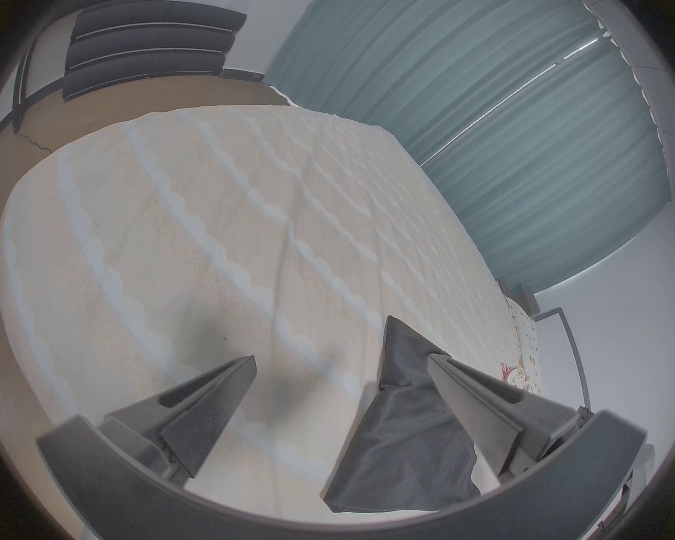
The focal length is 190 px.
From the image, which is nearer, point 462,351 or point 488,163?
point 462,351

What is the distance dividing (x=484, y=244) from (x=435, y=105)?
1190mm

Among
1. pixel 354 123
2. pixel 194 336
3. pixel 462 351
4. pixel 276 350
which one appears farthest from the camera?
pixel 354 123

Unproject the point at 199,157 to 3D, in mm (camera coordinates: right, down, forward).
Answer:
(-143, -115, 150)

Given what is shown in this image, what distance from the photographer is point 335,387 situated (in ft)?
0.486

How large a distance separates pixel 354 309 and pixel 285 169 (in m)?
0.198

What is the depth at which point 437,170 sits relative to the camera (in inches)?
48.86

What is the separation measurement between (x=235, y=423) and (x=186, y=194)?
0.592ft

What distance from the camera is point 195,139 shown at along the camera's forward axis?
5.97 inches

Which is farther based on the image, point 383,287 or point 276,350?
point 383,287

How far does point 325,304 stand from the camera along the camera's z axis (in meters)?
0.182

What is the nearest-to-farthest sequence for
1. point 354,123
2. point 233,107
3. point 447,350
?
point 233,107 < point 447,350 < point 354,123

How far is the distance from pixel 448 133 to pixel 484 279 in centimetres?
105.9

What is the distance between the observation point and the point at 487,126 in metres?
0.882

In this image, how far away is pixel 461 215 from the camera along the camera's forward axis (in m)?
1.359

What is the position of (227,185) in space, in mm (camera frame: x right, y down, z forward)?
(-109, -83, 163)

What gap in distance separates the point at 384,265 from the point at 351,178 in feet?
0.603

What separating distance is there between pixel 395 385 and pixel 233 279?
6.89 inches

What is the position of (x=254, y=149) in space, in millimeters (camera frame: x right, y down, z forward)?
(-106, -154, 205)

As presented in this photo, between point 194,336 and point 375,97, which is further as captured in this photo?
point 375,97

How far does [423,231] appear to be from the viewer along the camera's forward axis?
0.455m

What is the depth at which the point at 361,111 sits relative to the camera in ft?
4.000

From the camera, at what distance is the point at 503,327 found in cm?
75.4
